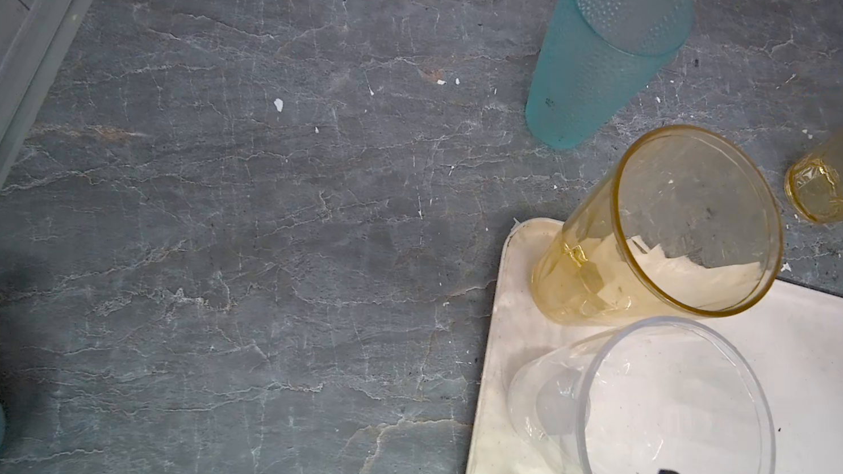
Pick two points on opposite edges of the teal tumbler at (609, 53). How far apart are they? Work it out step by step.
Physical size ~ 7.1 cm
Endpoints: (549, 29), (656, 72)
Apparent size = sqrt((656 - 549)**2 + (72 - 29)**2) = 115 px
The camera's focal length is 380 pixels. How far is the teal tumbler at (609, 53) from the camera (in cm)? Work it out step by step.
Distance from the camera = focal length * physical size / apparent size = 380 * 7.1 / 115 = 23.5 cm
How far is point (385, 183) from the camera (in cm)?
29.6
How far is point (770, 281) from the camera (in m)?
0.167
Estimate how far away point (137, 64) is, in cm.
28.3
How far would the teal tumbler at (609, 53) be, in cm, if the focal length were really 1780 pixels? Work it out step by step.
Distance from the camera = focal length * physical size / apparent size = 1780 * 7.1 / 115 = 109.9 cm
